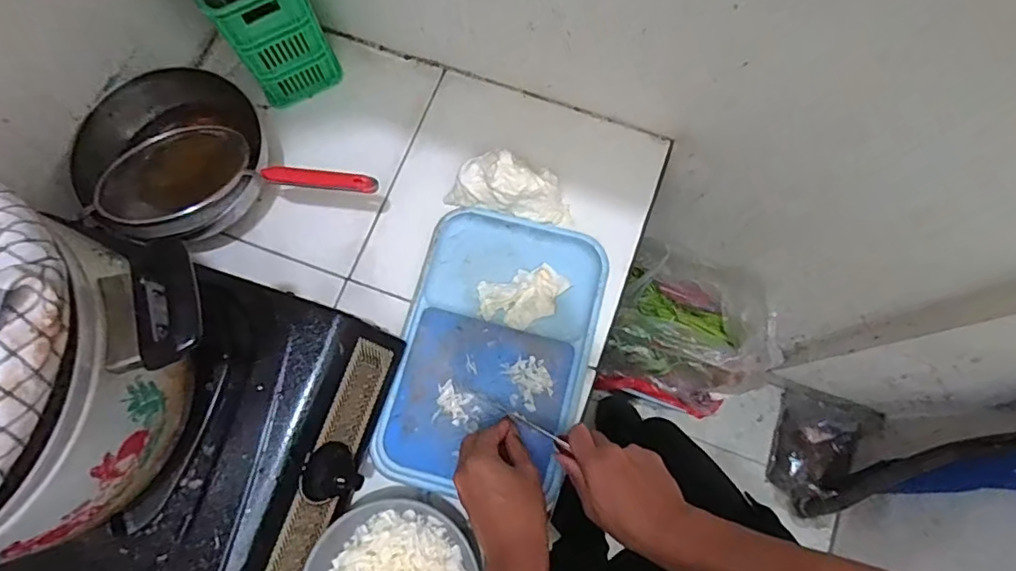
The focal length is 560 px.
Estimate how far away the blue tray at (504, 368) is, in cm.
60.7
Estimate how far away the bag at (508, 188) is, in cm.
62.9
